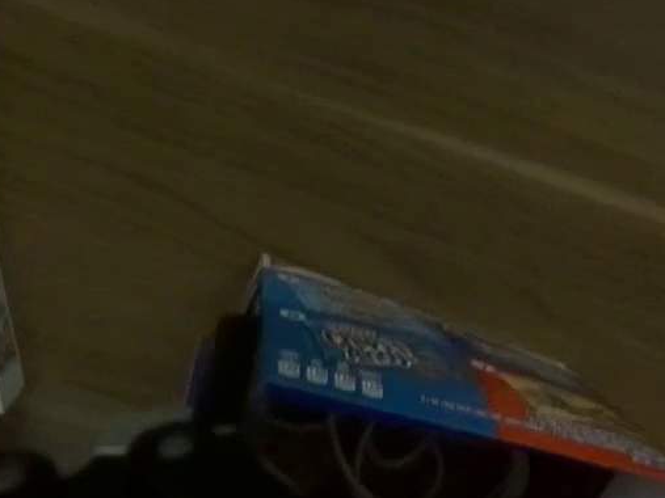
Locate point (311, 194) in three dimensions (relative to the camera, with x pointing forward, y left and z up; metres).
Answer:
(0.675, 0.015, 0.038)

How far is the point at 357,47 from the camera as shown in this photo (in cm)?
65.7

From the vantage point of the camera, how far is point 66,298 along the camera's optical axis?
68.2 centimetres

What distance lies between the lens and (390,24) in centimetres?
65.5

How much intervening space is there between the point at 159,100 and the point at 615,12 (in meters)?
0.321

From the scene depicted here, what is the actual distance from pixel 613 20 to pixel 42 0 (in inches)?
15.32

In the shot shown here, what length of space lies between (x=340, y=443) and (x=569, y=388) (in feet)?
0.564

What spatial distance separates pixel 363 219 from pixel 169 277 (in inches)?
5.63

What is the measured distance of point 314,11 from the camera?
65.2cm

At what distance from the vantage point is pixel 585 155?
67.6cm

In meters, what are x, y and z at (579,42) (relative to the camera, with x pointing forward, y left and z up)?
(0.661, -0.171, 0.144)

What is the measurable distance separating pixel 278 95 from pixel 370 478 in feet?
0.930

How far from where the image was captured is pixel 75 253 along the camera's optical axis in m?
0.676

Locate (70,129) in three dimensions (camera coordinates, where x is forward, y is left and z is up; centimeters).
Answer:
(66.0, 18.0, 8.3)

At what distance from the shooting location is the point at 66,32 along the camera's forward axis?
64.8 centimetres

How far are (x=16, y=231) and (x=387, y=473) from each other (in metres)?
0.314

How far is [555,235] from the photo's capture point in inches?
27.01

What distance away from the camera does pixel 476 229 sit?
684 mm
